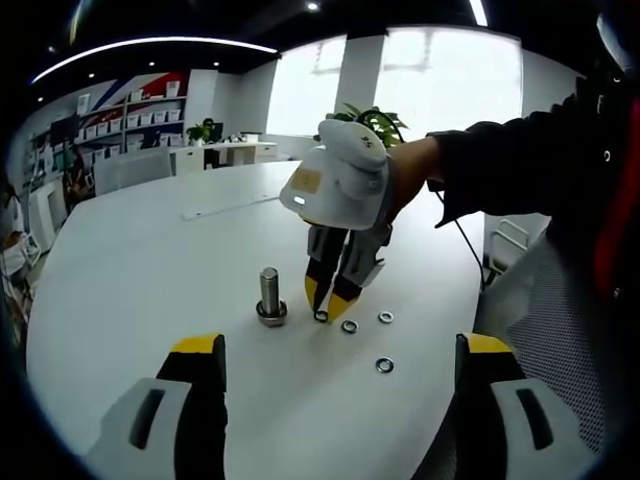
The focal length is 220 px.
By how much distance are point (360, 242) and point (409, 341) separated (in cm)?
13.9

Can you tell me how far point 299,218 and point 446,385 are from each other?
448 millimetres

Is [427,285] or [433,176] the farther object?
[427,285]

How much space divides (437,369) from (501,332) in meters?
0.12

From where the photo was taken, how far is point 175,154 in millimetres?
1907

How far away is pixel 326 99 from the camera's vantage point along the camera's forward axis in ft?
9.01

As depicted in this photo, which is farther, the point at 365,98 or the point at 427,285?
the point at 365,98

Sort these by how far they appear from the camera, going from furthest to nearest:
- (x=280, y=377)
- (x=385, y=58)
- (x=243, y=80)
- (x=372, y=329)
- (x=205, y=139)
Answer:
(x=243, y=80)
(x=205, y=139)
(x=385, y=58)
(x=372, y=329)
(x=280, y=377)

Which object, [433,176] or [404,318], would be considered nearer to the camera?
[433,176]

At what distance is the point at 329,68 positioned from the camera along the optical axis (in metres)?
2.52

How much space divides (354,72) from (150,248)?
295.4 centimetres

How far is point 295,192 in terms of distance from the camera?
5.91 inches

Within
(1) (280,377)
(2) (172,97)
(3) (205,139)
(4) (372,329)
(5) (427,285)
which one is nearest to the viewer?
(1) (280,377)

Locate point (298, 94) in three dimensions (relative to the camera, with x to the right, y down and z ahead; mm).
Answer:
(-389, -2350, 3009)

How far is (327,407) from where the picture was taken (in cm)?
15.1

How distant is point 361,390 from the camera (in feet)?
0.55

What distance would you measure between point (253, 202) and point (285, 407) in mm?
531

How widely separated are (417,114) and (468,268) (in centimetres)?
230.6

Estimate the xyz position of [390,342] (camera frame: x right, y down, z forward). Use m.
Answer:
(0.080, 0.118, 0.224)

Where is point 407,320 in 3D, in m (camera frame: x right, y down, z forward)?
(0.113, 0.105, 0.257)

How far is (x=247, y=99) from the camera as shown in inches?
146.49

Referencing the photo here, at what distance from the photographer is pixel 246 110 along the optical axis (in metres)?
3.81

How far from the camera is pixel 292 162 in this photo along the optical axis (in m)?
1.38
